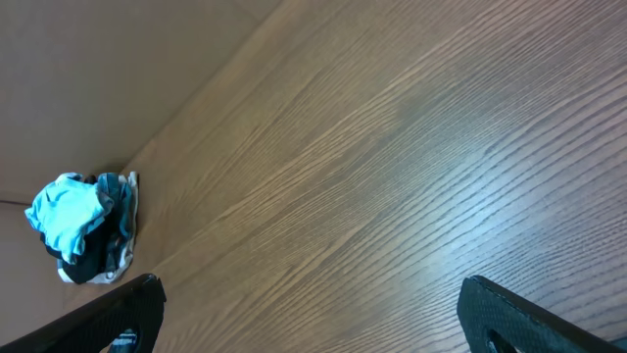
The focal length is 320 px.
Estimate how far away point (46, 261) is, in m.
0.954
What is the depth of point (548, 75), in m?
0.342
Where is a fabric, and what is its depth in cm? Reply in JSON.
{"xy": [69, 211], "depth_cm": 70.3}
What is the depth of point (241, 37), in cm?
73.2
